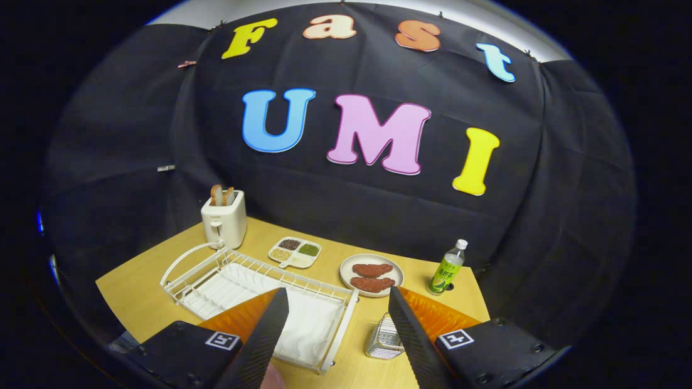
What distance separates the spot at x=314, y=62 from the camera in millimetres? Answer in a sentence.
The spot at x=314, y=62 is at a depth of 667 mm.
Does the gap between the lens and the spot at x=308, y=299 exceed 1000 mm? (yes/no)
No
Could you check which is nearer to the camera, the spot at x=270, y=218 or the spot at x=342, y=58? Answer in a sentence.
Between the spot at x=342, y=58 and the spot at x=270, y=218, the nearer to the camera turns out to be the spot at x=342, y=58.
What's the z-distance of the spot at x=456, y=83 from the camera in millimetres? Answer in a sentence.
By my estimate, the spot at x=456, y=83 is 610 mm from the camera.
camera to the spot at x=300, y=78 distance pls
Use millimetres. Answer in a sentence.
Looking through the camera, the spot at x=300, y=78 is about 695 mm away.
From where this photo was taken, how far away is the spot at x=319, y=105 in millimetres? Answer in a sentence.
The camera sees the spot at x=319, y=105 at a depth of 719 mm.
Distance between the spot at x=270, y=218 and the spot at x=314, y=62 please
Use millimetres. Answer in a sentence.
The Euclidean distance from the spot at x=270, y=218 to the spot at x=314, y=62 measures 807 mm.
